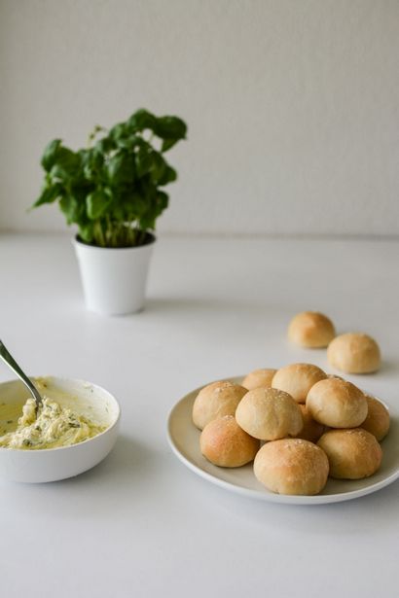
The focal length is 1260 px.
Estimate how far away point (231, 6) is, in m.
2.21
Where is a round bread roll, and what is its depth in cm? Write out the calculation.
Location: (292, 467)
Edges: (254, 461), (327, 472)
Size in pixels = sqrt((327 - 254)^2 + (472 - 461)^2) = 74 px
Physical size ≈ 7.8 cm
Distance = focal length * physical size / size in pixels = 1260 * 7.8 / 74 = 132.8 cm
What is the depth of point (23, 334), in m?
1.78
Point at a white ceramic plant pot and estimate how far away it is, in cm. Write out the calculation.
Location: (114, 277)
Edges: (74, 244), (144, 298)
Size in pixels = sqrt((144 - 74)^2 + (298 - 244)^2) = 88 px
Physical size ≈ 12.9 cm
Distance = focal length * physical size / size in pixels = 1260 * 12.9 / 88 = 184.7 cm
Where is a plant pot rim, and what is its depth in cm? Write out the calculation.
Location: (121, 249)
Edges: (74, 243), (156, 240)
Size in pixels = sqrt((156 - 74)^2 + (243 - 240)^2) = 82 px
Physical size ≈ 12.2 cm
Distance = focal length * physical size / size in pixels = 1260 * 12.2 / 82 = 187.5 cm
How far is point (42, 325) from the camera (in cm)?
181.3
